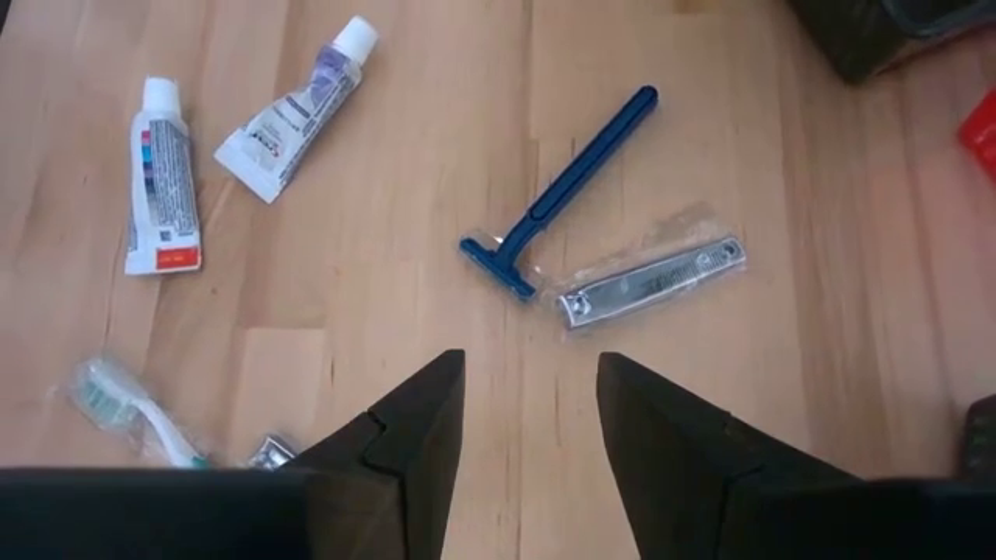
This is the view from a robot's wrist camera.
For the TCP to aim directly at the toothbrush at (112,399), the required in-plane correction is 182 mm to the left and 72 mm down.
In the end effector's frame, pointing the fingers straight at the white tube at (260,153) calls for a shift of 126 mm to the left and 29 mm up.
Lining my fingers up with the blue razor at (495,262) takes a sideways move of 10 mm to the left.
